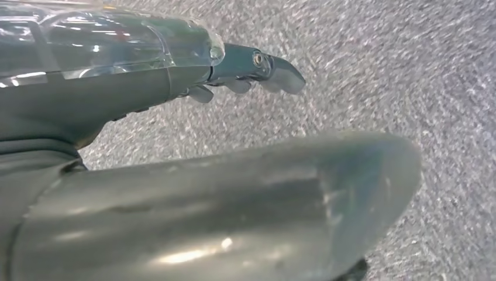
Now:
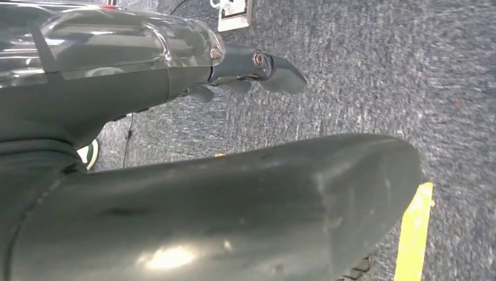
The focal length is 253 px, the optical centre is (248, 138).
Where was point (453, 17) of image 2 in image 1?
out of view
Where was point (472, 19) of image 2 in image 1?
out of view
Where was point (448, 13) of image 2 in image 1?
out of view
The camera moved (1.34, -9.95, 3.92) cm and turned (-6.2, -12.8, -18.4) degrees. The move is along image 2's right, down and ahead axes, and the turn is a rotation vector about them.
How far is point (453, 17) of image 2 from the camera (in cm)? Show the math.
Match in image 1: out of view, so can't triangulate
Depth by eye ≈ 49.9 cm
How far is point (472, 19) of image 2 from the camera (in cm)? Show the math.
Match in image 1: out of view, so can't triangulate
Depth by eye ≈ 48.6 cm
